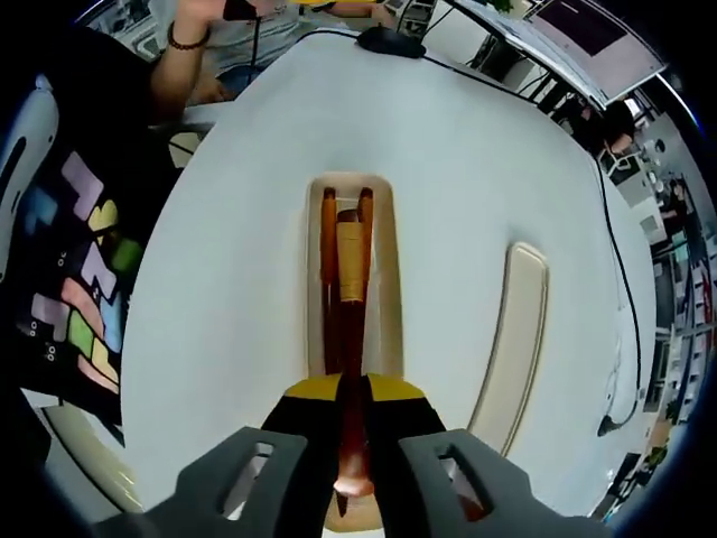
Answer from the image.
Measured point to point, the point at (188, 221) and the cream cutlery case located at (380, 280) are 14 cm apart.
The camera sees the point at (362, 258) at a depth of 14 cm.
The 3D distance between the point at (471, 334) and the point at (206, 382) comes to 18 cm.
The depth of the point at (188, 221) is 14 cm.
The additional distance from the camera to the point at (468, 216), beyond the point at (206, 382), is 5 cm.
